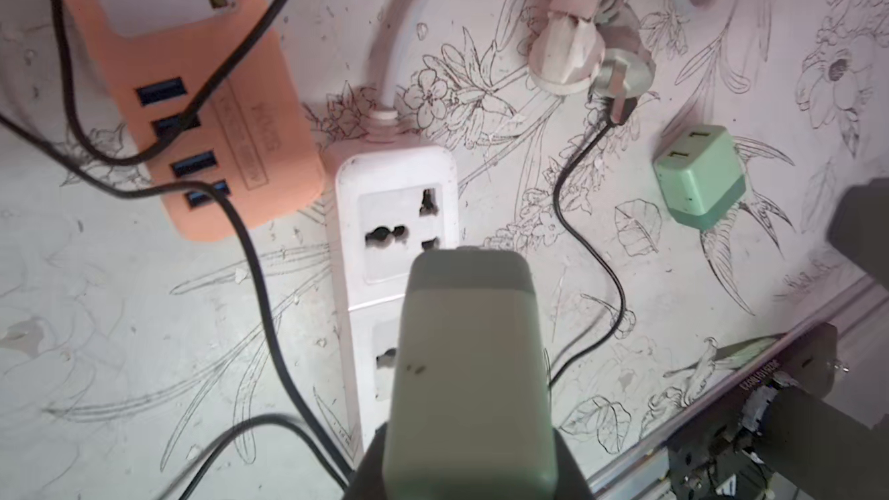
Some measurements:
### Would a 100 mm slot accommodate the mint-green adapter at 700,171 widthwise?
Yes.

### How do the port at 168,90 and the mint-green adapter at 700,171 compare, which is closer to the camera?
The port.

### From this vantage point, how far off is the white power strip at 392,218? In mm, please.
175 mm.

